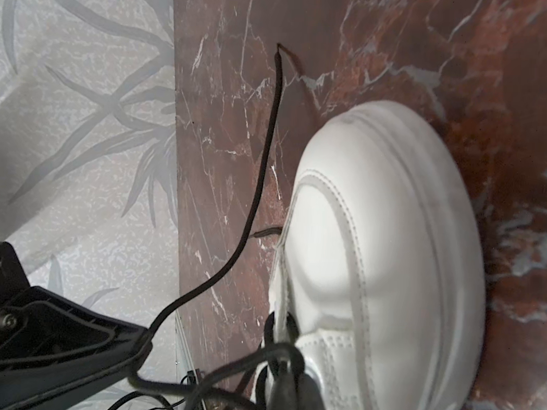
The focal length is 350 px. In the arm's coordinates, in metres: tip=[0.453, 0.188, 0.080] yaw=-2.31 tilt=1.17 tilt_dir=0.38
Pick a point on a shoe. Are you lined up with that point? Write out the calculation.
Shoe: at (378, 276)
Spot straight below the gripper: (350, 373)
Error right in the image ≈ 0.003 m
Error up in the image ≈ 0.027 m
Image right, in the arm's axes = (cos(yaw), sin(yaw)) = (cos(-2.31), sin(-2.31)) = (-0.674, -0.739)
Image up, in the arm's axes = (-sin(yaw), cos(yaw)) = (0.739, -0.674)
Move = error right · image right + error up · image up = 0.003 · (-0.674, -0.739) + 0.027 · (0.739, -0.674) = (0.018, -0.020) m
New position = tip + move = (0.453, 0.188) + (0.018, -0.020) = (0.471, 0.168) m
Length of the move = √(0.018² + (-0.020)²) = 0.027 m
Lined up (within 0.02 m)? 0.027 ≥ 0.02, so no
